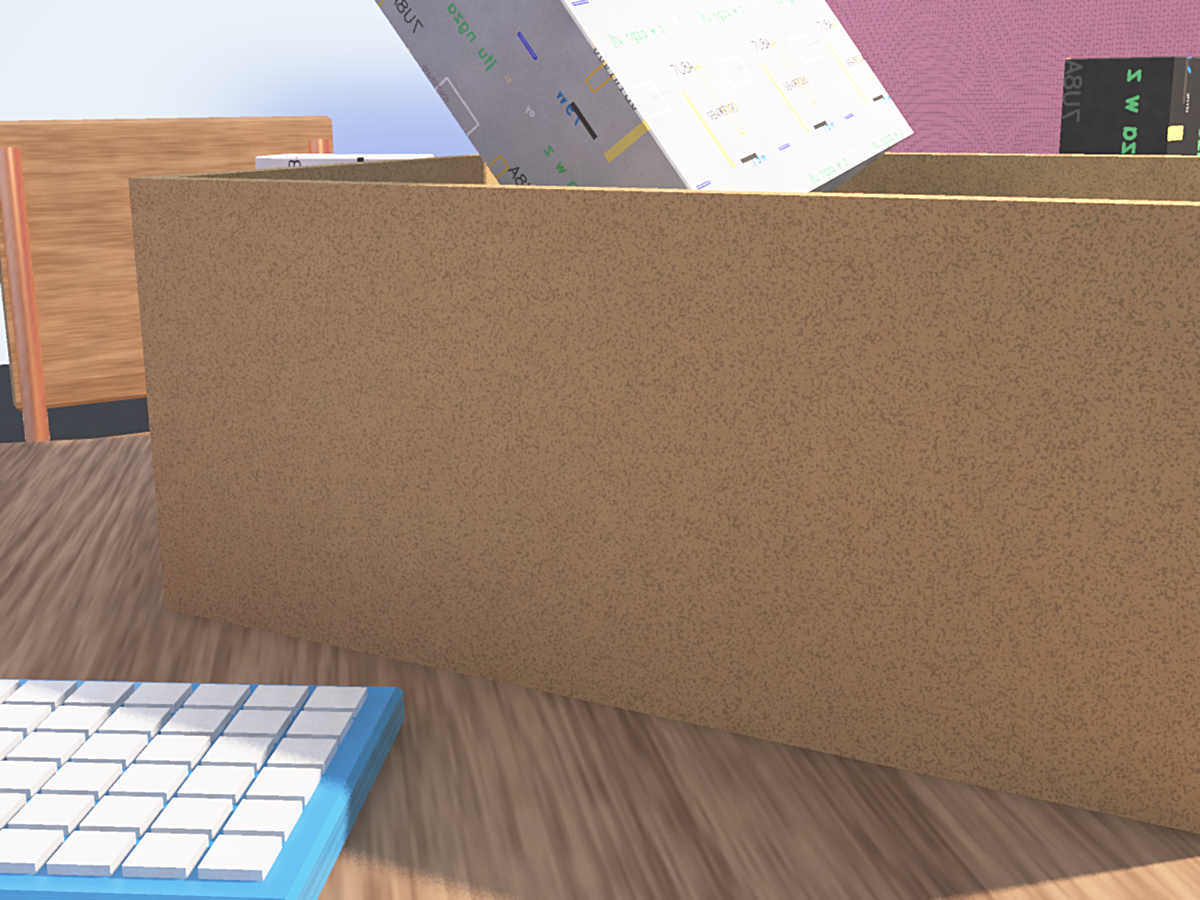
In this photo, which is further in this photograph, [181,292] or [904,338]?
[181,292]

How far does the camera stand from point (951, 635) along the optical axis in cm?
41.7

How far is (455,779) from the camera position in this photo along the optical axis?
0.431 m

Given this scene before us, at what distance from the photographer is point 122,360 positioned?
1.786 m

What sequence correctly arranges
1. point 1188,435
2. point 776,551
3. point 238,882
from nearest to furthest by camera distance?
point 238,882, point 1188,435, point 776,551

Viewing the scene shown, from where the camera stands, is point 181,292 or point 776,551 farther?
point 181,292

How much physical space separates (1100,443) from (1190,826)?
10.9 cm

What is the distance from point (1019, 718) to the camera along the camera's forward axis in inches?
16.22

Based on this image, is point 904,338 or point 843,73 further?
point 843,73

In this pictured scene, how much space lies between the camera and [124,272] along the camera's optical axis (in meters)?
1.766

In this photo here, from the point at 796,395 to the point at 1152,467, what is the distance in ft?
0.330

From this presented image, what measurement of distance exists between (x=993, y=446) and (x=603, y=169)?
0.537 feet

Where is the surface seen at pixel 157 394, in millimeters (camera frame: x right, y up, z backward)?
(-170, 21, -552)

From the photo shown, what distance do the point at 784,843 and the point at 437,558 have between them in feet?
0.554

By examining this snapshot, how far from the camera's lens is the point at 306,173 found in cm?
60.3

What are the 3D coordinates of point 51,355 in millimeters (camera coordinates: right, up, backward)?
(-664, 114, -1740)

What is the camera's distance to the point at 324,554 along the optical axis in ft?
1.732

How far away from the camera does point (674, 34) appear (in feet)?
1.679

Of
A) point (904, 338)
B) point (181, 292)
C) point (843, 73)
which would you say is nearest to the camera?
point (904, 338)

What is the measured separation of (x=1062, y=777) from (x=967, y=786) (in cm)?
2.8

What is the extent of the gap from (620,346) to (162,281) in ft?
0.638

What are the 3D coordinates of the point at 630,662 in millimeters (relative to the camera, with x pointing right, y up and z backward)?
(10, -70, -473)

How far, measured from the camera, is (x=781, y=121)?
1.778 feet
